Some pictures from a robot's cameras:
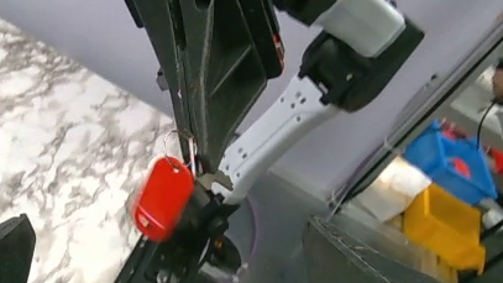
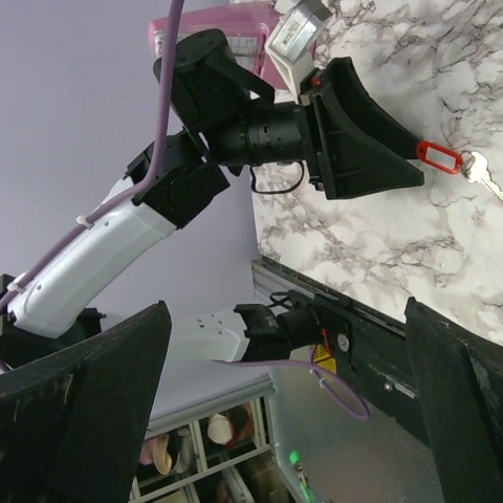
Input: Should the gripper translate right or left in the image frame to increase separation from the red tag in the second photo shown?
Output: Left.
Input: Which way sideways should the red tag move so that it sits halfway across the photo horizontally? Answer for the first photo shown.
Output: Right.
